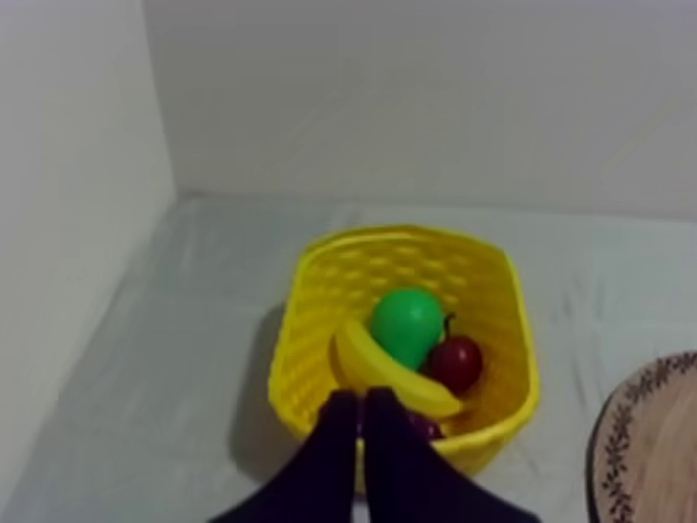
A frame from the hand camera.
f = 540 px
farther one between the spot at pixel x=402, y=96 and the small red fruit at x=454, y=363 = The spot at pixel x=402, y=96.
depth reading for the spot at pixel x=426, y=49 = 608 mm.
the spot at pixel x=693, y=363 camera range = 464 mm.
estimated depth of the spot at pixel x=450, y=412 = 441 mm.
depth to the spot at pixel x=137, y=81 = 622 mm.
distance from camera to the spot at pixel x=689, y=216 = 672 mm.
